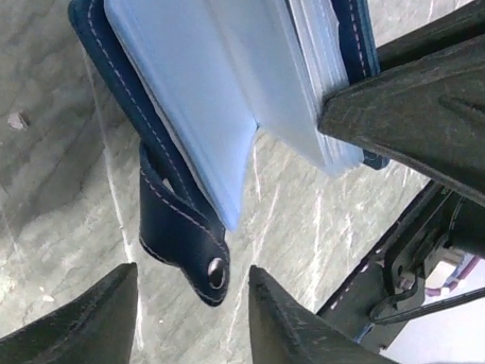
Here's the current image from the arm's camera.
Input: Report fingertip-to-wallet near (226, 42) range.
Output: 0.072 metres away.
